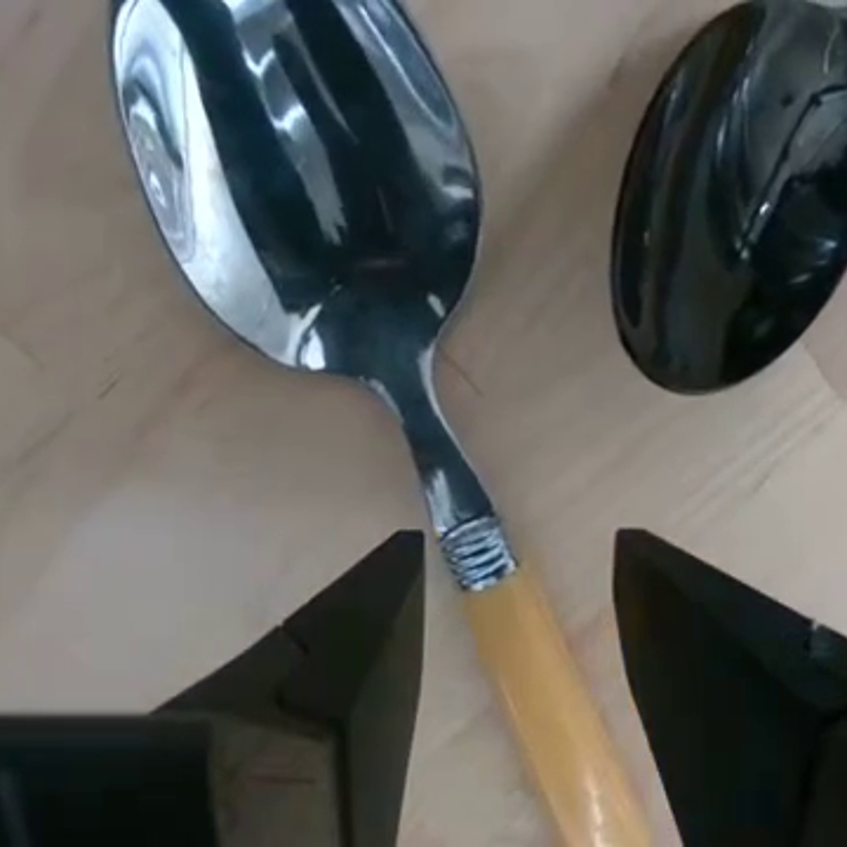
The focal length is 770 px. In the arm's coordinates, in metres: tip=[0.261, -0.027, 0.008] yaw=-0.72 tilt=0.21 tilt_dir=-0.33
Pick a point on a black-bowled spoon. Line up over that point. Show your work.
Black-bowled spoon: pixel (739, 212)
Spot straight below the gripper: (496, 524)
Offset right in the picture ~ 0.026 m
Offset up in the picture ~ 0.048 m
Picture right, in the arm's axes = (cos(yaw), sin(yaw)) = (cos(-0.72), sin(-0.72)) = (0.752, -0.659)
Picture up, in the arm's axes = (-sin(yaw), cos(yaw)) = (0.659, 0.752)
Move = offset right * picture right + offset up * picture up = 0.026 * (0.752, -0.659) + 0.048 * (0.659, 0.752) = (0.051, 0.019) m
Goal = tip + move = (0.261, -0.027) + (0.051, 0.019) = (0.312, -0.008) m
Length of the move = sqrt(0.051**2 + 0.019**2) = 0.054 m
Lined up before moving (within 0.02 m)? 0.054 >= 0.02, so no
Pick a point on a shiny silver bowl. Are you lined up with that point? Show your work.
Shiny silver bowl: pixel (304, 175)
Spot straight below the gripper: (496, 524)
Offset right in the picture ~ -0.027 m
Offset up in the picture ~ 0.052 m
Picture right, in the arm's axes = (cos(yaw), sin(yaw)) = (cos(-0.72), sin(-0.72)) = (0.752, -0.659)
Picture up, in the arm's axes = (-sin(yaw), cos(yaw)) = (0.659, 0.752)
Move = offset right * picture right + offset up * picture up = -0.027 * (0.752, -0.659) + 0.052 * (0.659, 0.752) = (0.014, 0.057) m
Goal = tip + move = (0.261, -0.027) + (0.014, 0.057) = (0.275, 0.030) m
Length of the move = sqrt(0.014**2 + 0.057**2) = 0.059 m
Lined up (within 0.02 m)? 0.059 >= 0.02, so no
